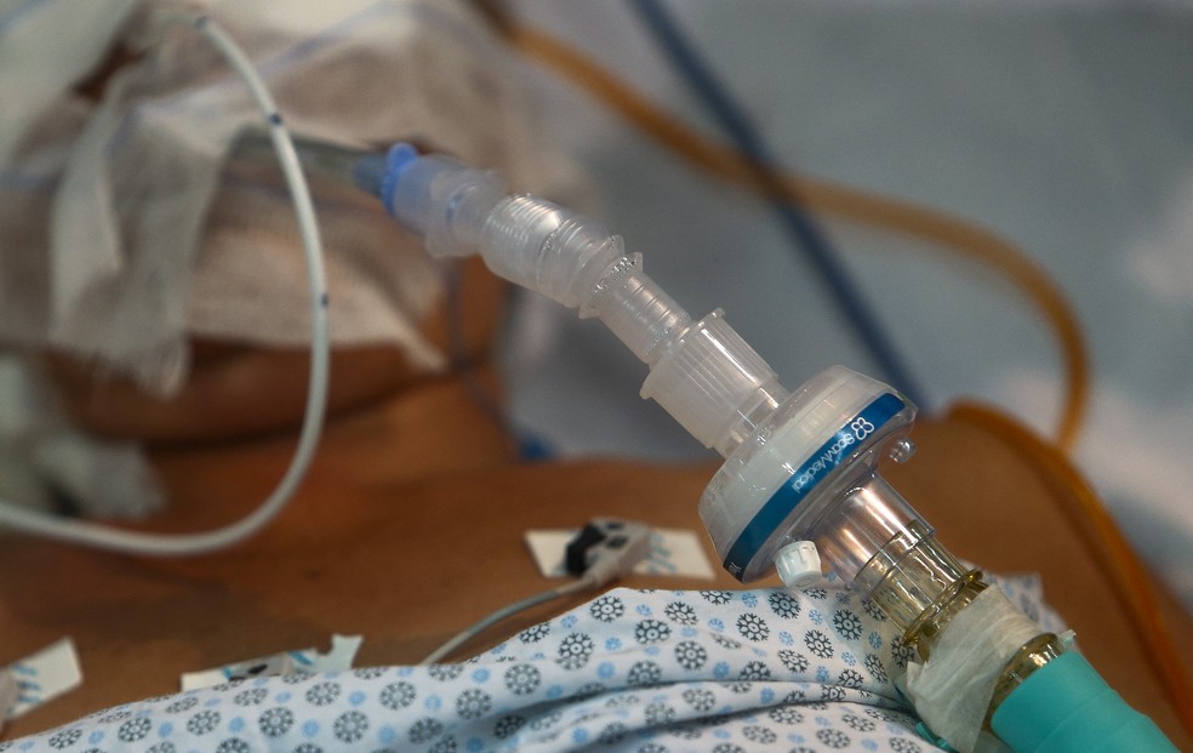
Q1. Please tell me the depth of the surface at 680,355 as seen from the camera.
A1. 40 cm

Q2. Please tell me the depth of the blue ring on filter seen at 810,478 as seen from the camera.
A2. 38 cm

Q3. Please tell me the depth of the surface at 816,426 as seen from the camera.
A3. 38 cm

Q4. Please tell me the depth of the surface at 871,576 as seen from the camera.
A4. 40 cm

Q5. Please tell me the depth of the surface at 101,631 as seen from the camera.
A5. 51 cm

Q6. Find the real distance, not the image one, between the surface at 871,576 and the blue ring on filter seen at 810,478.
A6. 4 cm

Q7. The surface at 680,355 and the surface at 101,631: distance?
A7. 24 cm

